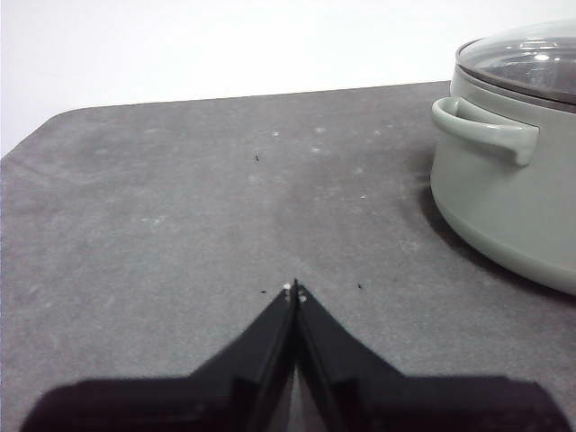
Prompt: distance camera the spot at pixel 31,75
A. 251mm
B. 698mm
C. 419mm
Response: B. 698mm

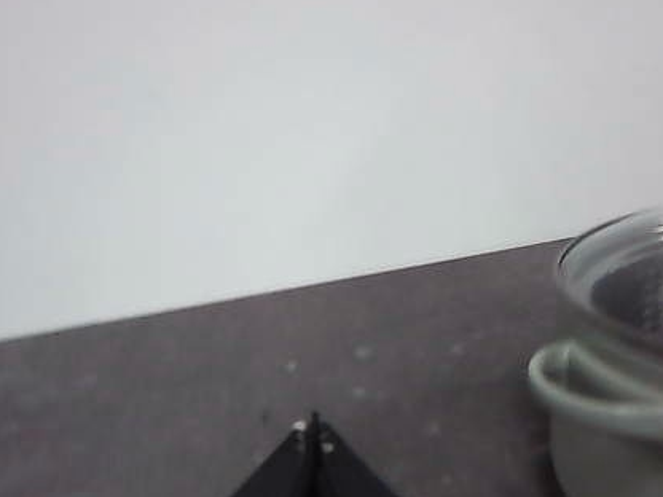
Prompt: distance camera the spot at pixel 456,308
A. 1021mm
B. 489mm
C. 1475mm
D. 707mm
Response: D. 707mm

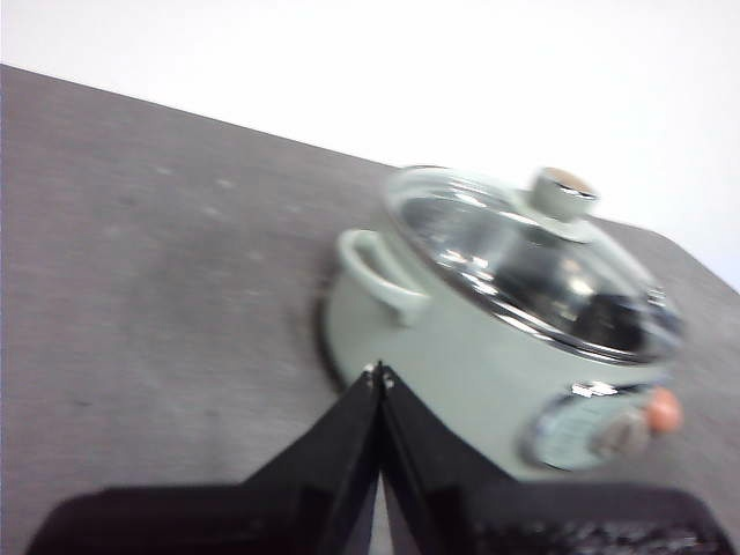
Prompt: distance camera the spot at pixel 612,208
A. 1051mm
B. 2017mm
C. 285mm
D. 547mm
Response: A. 1051mm

